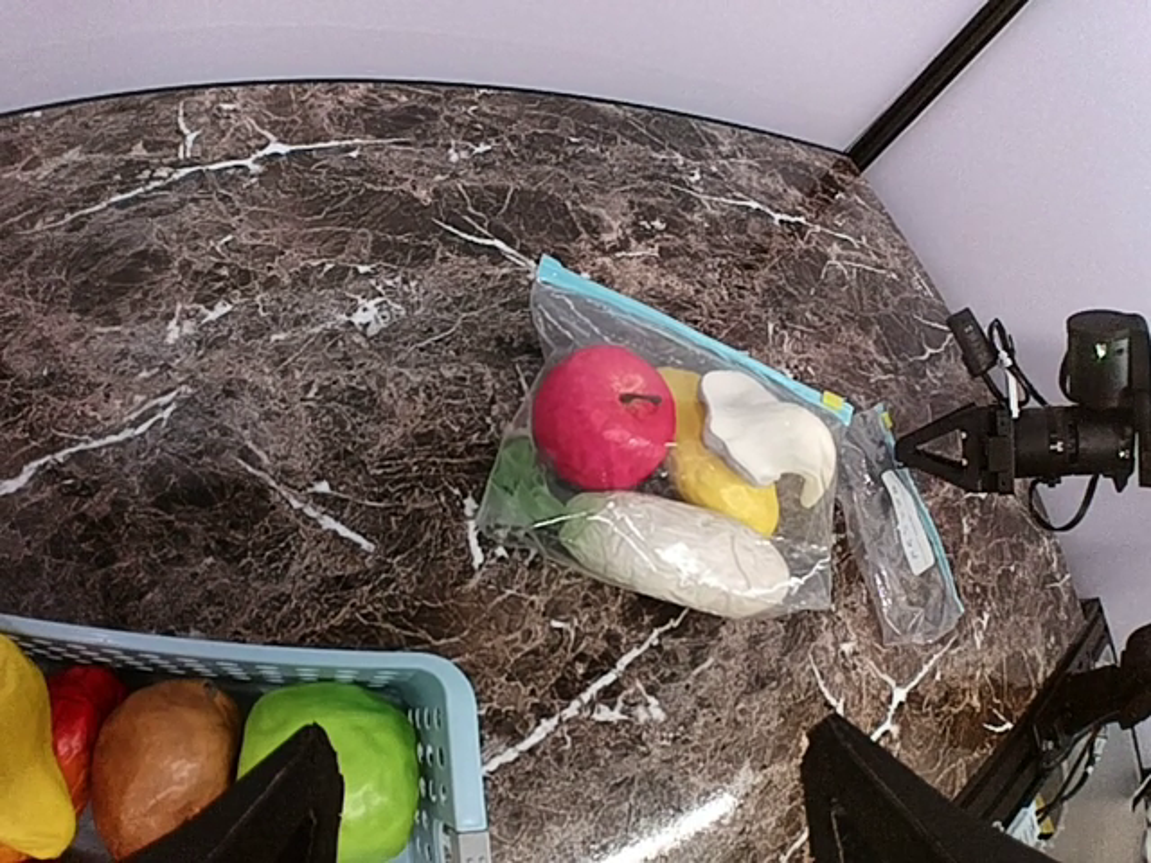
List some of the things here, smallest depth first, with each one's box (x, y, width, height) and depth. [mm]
1. brown toy potato: [92, 680, 149, 179]; 166 mm
2. red toy vegetable: [47, 667, 81, 147]; 172 mm
3. green toy bell pepper: [237, 681, 182, 182]; 196 mm
4. light blue plastic bin: [0, 615, 491, 248]; 203 mm
5. white toy vegetable: [559, 491, 232, 127]; 294 mm
6. red toy apple: [532, 345, 144, 146]; 302 mm
7. clear plastic zip bag: [478, 257, 374, 361]; 312 mm
8. white toy vegetable: [700, 370, 136, 139]; 316 mm
9. yellow toy pepper: [658, 367, 121, 169]; 334 mm
10. clear plastic zip bag: [842, 405, 122, 240]; 442 mm

